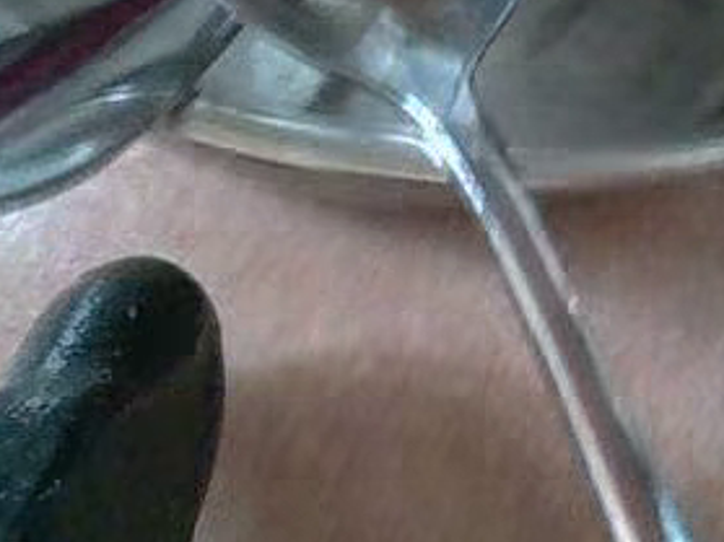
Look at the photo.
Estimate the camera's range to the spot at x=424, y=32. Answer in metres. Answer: Around 0.109 m
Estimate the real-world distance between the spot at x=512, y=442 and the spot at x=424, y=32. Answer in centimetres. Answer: Around 4.8 cm
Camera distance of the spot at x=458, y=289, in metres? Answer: Around 0.133 m
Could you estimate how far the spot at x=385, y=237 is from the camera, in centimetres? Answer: Around 13.7 cm
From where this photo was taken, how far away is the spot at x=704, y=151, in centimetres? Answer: Around 11.3 cm
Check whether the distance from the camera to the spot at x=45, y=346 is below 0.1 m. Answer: Yes
